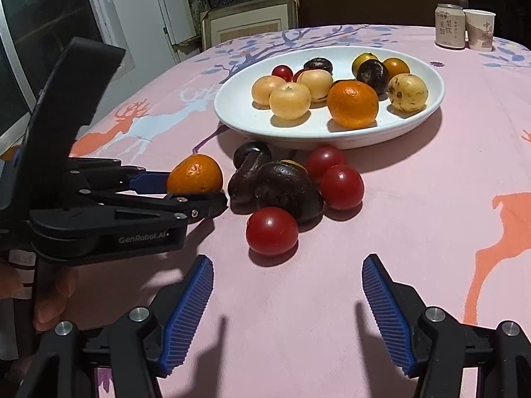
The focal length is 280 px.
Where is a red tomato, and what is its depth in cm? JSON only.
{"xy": [270, 227], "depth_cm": 15.9}
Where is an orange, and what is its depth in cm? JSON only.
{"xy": [351, 100], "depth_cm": 22.6}
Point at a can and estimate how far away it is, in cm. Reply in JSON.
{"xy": [449, 16], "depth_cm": 39.6}
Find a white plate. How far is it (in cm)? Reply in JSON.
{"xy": [235, 109], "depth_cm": 30.7}
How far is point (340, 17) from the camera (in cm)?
120.6
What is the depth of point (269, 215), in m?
0.163
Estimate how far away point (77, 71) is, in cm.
8.8
